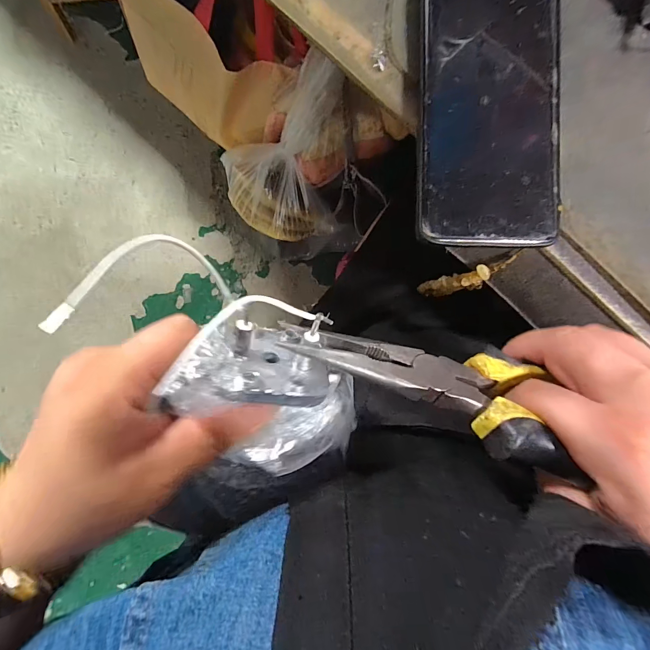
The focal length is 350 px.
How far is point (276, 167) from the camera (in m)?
0.386
